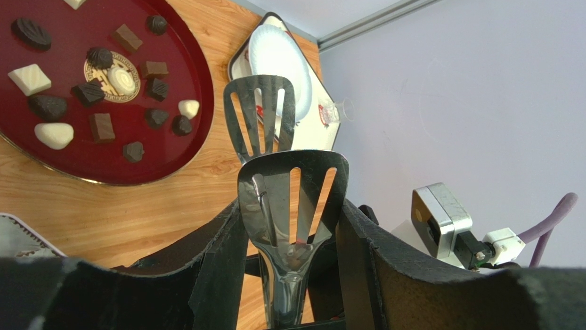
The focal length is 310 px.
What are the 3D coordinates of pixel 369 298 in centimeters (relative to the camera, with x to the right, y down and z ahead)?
(2.0, 3.5, 8.0)

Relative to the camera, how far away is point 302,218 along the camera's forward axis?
0.133 m

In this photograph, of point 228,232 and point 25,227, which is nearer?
point 228,232

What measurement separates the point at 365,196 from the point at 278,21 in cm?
51.5

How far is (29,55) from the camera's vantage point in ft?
1.119

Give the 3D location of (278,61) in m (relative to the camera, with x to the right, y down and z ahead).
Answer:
(-0.032, -0.229, 0.674)

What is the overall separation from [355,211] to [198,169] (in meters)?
0.421

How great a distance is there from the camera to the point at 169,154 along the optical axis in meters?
0.459

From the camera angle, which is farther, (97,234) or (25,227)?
(97,234)

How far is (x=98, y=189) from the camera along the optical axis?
14.93 inches

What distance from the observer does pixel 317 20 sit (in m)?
0.812

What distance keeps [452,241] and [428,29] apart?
710 millimetres

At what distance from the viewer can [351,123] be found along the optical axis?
0.894 metres

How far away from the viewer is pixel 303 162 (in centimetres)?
12.7

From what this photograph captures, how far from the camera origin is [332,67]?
0.924m

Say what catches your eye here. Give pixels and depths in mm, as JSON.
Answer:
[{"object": "worktop", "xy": [74, 213], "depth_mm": 355}, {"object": "red plate", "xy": [194, 86], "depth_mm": 512}]

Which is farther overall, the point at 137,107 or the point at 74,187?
the point at 137,107

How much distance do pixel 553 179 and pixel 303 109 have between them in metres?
0.543
